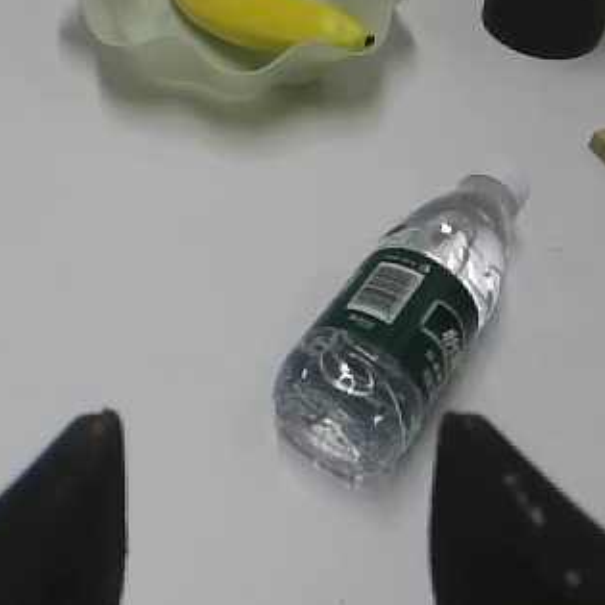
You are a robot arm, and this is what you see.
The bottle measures 2.1 inches across.
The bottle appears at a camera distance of 14.0 inches.
